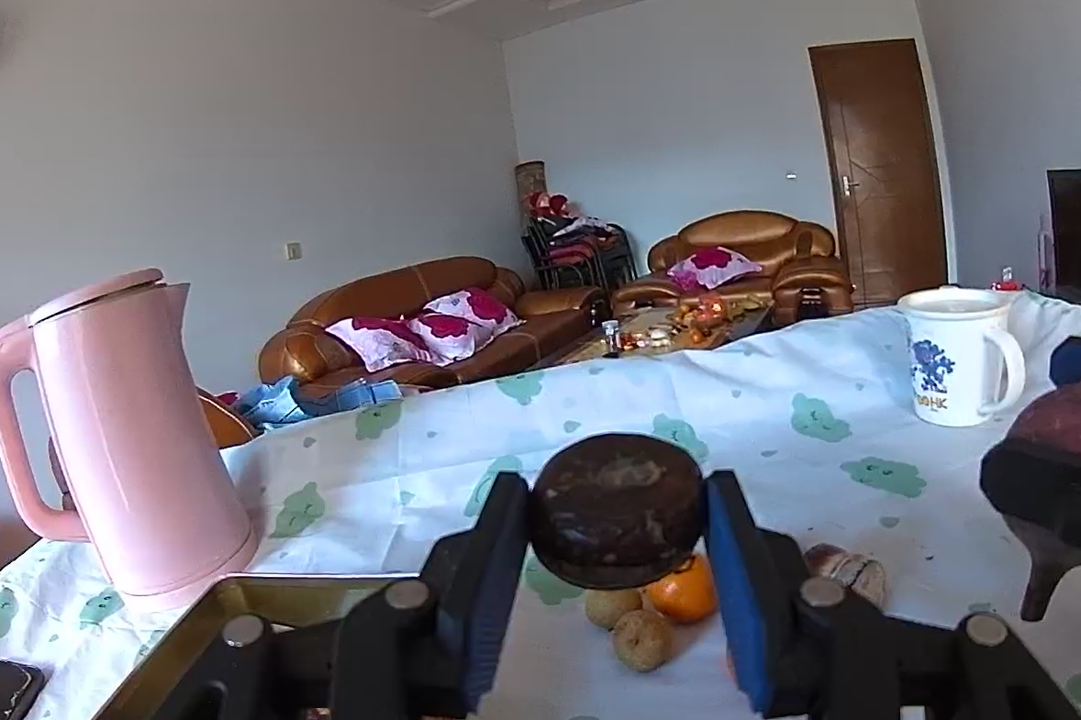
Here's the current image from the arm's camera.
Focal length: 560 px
What horizontal direction, left or right, takes the pink kettle @ x=163, y=518 to the dark round fruit @ x=618, y=514 in this picture?
right
width of the dark round fruit @ x=618, y=514 less than 0.6 inches? Write 1 for yes and 0 for no.
0
Depth from the camera, the dark round fruit @ x=618, y=514 as reference: is the pink kettle @ x=163, y=518 farther or closer?
farther
